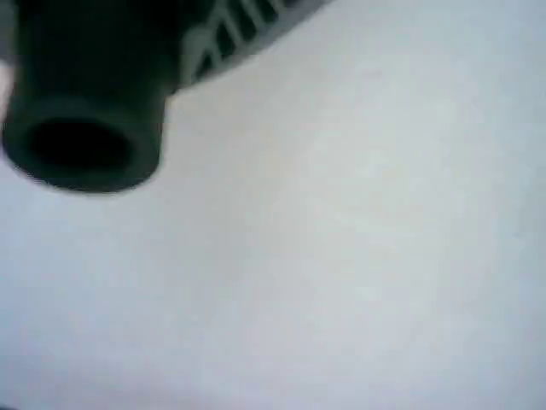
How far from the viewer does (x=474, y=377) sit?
0.20m

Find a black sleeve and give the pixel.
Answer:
(86, 112)
